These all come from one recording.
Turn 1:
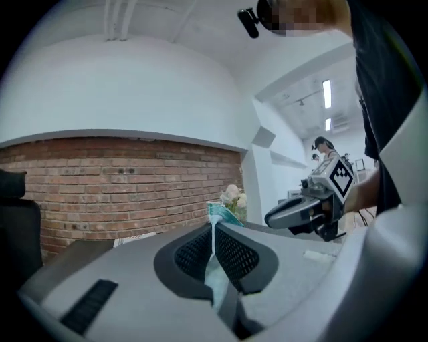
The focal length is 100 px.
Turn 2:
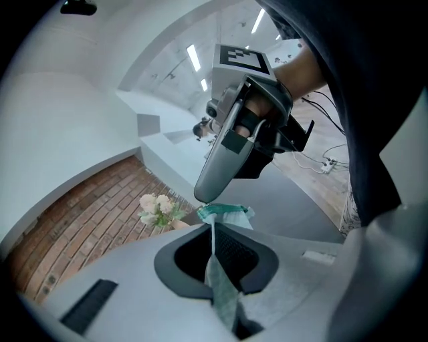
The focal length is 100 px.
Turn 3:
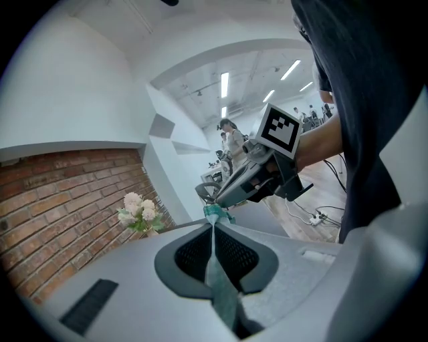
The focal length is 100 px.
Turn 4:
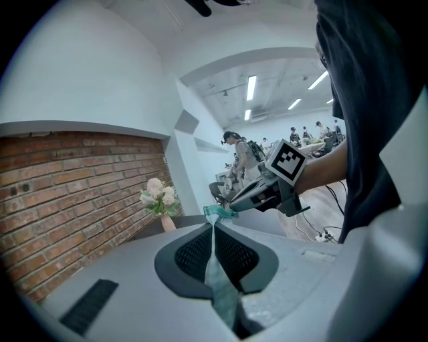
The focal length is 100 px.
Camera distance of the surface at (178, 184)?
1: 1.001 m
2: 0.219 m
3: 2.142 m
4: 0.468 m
1: 1.001 m
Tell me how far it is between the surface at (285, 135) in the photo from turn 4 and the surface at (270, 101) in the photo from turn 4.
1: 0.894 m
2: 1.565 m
2: 1.565 m
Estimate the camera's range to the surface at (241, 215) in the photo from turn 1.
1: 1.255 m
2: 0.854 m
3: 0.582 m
3: 0.582 m
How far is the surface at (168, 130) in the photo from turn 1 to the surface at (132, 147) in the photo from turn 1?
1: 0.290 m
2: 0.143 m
1: 0.290 m
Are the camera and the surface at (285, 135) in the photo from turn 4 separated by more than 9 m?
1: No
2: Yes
1: No
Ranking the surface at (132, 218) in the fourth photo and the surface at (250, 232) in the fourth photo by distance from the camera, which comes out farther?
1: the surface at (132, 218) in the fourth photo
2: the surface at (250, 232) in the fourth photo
1: the surface at (132, 218) in the fourth photo
